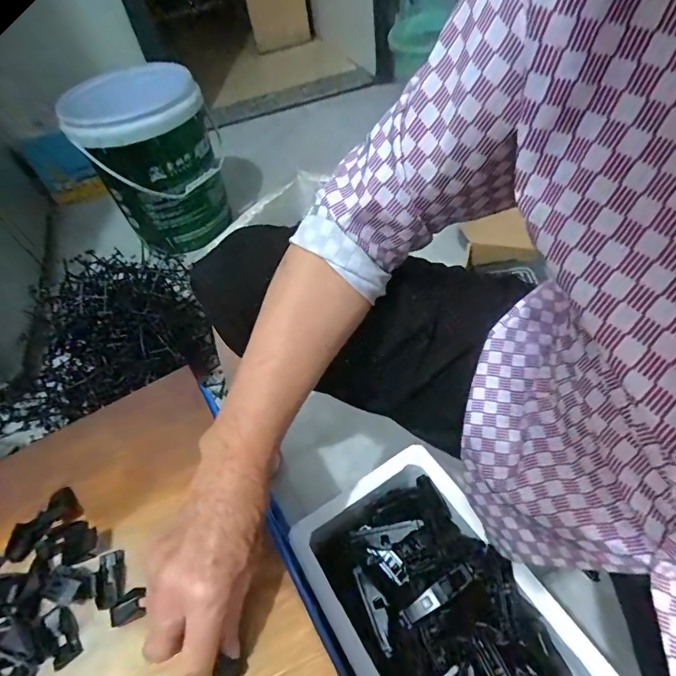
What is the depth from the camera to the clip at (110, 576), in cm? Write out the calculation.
Edges: (110, 551), (110, 608)
True size across the line of sight ≈ 4.6 cm
Size in the image = 608 - 551 = 57 px
Focal length ≈ 430 px
Distance from the camera = focal length × true size / size in the image = 430 × 4.6 / 57 = 34.7 cm
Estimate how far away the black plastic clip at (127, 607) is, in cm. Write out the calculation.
Edges: (109, 612), (145, 595)
True size across the line of sight ≈ 3.1 cm
Size in the image = √((145 - 109)² + (612 - 595)²) = 40 px
Distance from the camera = focal length × true size / size in the image = 430 × 3.1 / 40 = 33.3 cm
